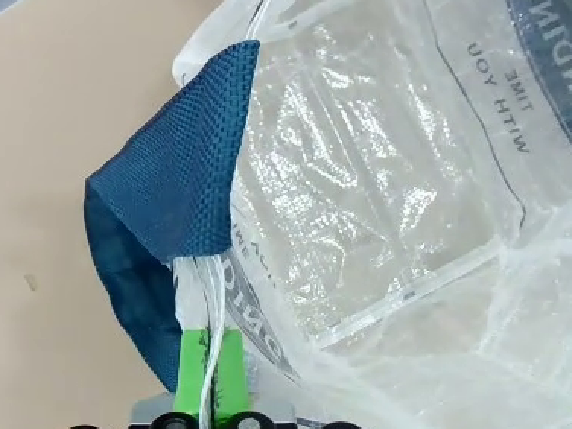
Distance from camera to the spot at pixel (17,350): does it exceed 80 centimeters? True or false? False.
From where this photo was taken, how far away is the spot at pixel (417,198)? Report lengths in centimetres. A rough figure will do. 39 centimeters.
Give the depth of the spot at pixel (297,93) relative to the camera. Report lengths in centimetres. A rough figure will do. 39 centimeters.
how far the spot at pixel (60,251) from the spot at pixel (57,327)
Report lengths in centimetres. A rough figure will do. 6 centimeters.
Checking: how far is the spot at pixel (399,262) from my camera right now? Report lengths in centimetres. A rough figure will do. 39 centimeters.
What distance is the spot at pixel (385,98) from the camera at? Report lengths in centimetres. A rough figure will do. 39 centimeters.
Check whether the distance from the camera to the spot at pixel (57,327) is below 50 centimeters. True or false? True.
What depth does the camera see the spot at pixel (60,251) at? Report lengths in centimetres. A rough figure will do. 37 centimeters.
